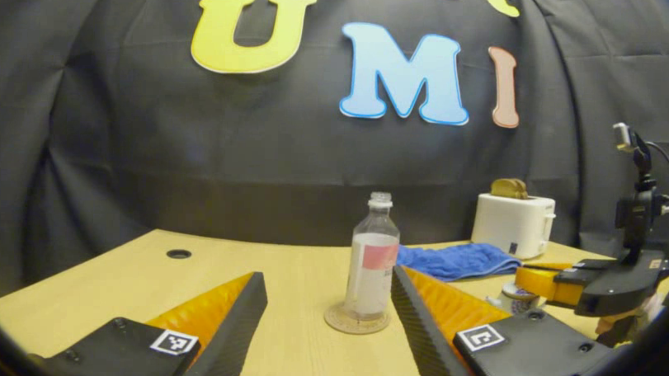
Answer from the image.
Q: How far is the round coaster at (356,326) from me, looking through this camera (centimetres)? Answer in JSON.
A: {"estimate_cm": 33.4}
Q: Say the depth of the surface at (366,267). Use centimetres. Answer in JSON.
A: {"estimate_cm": 33.4}
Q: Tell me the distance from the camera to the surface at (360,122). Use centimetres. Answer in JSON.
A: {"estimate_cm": 63.5}
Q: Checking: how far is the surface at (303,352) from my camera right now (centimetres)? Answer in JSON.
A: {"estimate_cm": 27.2}
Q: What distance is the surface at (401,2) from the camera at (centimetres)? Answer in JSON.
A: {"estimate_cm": 61.4}
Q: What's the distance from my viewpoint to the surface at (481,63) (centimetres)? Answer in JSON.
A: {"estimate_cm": 66.6}
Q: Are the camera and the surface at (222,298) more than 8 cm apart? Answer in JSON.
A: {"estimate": true}
